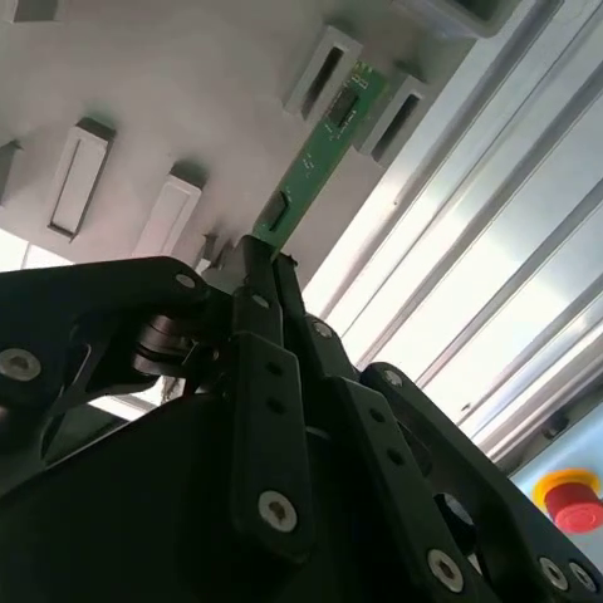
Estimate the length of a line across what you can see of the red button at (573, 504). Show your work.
Physical span ≈ 2.8 cm
Edge pixels: (564, 484), (587, 531)
Apparent span = √((587 − 564)² + (531 − 484)²) = 52 px
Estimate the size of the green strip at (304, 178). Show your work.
Physical span ≈ 6.4 cm
Edge pixels: (264, 241), (375, 71)
Apparent span = √((375 − 264)² + (241 − 71)²) = 203 px
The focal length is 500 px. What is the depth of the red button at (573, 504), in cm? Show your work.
Distance from the camera = focal length × physical span / apparent span = 500 × 2.8 / 52 = 26.9 cm
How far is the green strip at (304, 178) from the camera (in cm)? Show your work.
Distance from the camera = focal length × physical span / apparent span = 500 × 6.4 / 203 = 15.8 cm
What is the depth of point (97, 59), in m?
0.215
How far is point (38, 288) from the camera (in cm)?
9.1
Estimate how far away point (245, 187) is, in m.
0.240
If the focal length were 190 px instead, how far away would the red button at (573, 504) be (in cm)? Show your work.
Distance from the camera = focal length × physical span / apparent span = 190 × 2.8 / 52 = 10.2 cm
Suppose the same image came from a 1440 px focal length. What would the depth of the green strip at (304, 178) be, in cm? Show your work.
Distance from the camera = focal length × physical span / apparent span = 1440 × 6.4 / 203 = 45.4 cm
